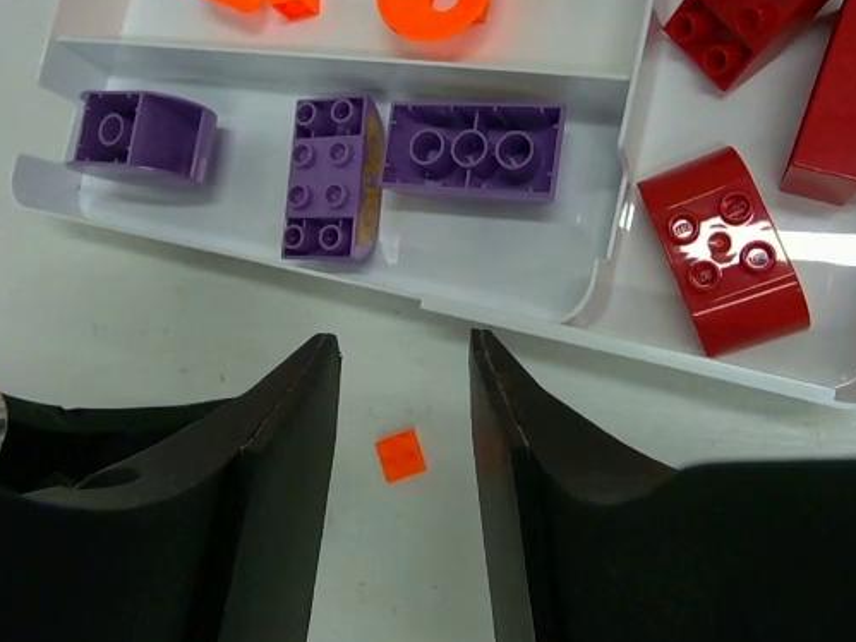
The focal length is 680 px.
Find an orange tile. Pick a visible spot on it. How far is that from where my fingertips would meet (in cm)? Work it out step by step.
Where the fingertips would meet: at (403, 347), depth ≈ 14.9 cm
Orange tile: at (403, 452), depth ≈ 25.3 cm
Ahead = object depth - fingertip depth = 25.3 - 14.9 = 10.4 cm
Right of the fingertips ≈ -0.3 cm
Down from the fingertips ≈ 5.3 cm
Straight-line distance = sqrt(ahead^2 + right^2 + down^2) = sqrt(10.4^2 + (-0.3)^2 + 5.3^2) = 11.7 cm
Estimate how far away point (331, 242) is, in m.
0.253
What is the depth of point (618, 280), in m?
0.232
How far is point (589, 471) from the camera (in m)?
0.074
